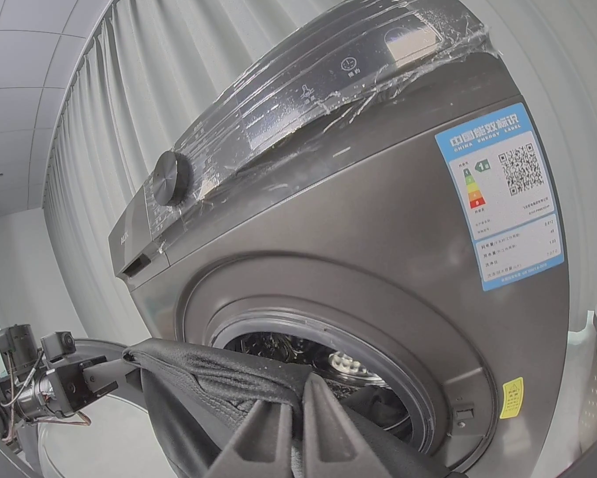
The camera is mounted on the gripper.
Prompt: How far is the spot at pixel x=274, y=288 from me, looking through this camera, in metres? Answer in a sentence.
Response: Along the camera's viewing axis, the spot at pixel x=274, y=288 is 0.220 m out.

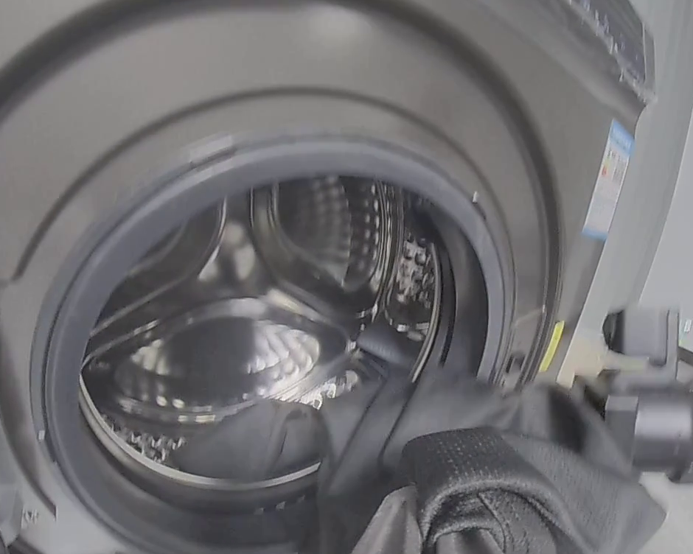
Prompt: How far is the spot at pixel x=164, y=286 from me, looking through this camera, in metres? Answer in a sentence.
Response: Along the camera's viewing axis, the spot at pixel x=164, y=286 is 0.442 m out.

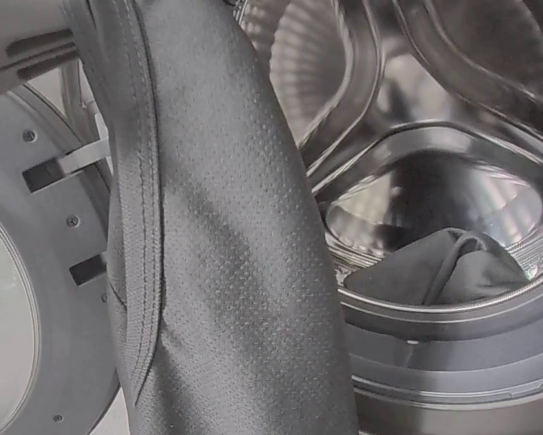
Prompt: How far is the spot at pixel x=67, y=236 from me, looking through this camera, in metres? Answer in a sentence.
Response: Along the camera's viewing axis, the spot at pixel x=67, y=236 is 0.204 m out.

